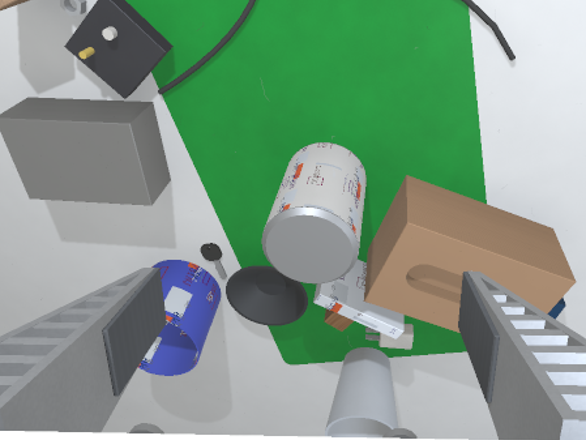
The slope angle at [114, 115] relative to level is 90 degrees.
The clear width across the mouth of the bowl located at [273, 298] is 83 mm.
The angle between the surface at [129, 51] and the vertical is 90 degrees.
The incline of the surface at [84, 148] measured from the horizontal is 0 degrees.
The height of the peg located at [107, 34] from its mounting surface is 7 mm.
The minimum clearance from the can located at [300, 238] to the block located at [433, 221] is 30 mm.
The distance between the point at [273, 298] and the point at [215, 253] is 82 mm.
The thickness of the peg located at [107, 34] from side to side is 9 mm.
